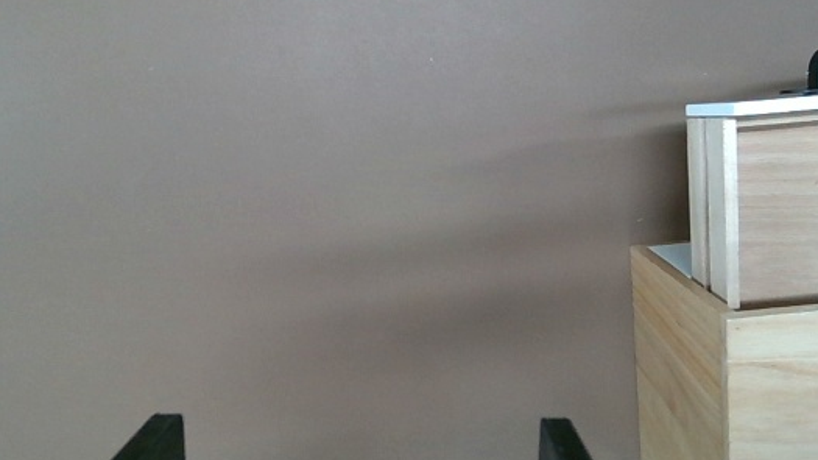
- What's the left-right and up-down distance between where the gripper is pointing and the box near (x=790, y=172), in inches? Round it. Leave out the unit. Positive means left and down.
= -12, -2
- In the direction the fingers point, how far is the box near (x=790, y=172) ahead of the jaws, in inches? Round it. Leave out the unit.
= 11
